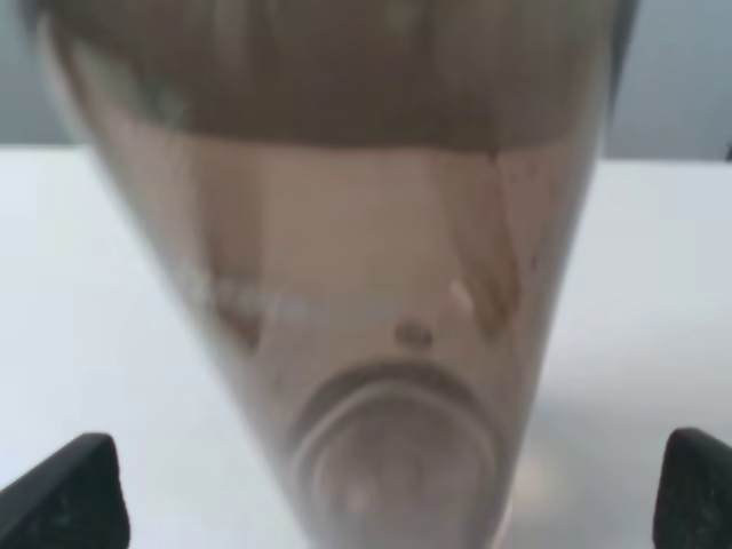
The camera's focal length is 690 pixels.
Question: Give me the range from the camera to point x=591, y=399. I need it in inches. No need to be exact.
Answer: roughly 9 in

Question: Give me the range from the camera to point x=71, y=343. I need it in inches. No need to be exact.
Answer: roughly 10 in

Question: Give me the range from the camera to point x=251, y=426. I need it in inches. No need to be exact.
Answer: roughly 9 in

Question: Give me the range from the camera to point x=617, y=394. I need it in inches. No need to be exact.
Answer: roughly 9 in

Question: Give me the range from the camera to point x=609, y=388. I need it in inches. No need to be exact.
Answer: roughly 9 in

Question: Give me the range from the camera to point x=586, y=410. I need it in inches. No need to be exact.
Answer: roughly 9 in

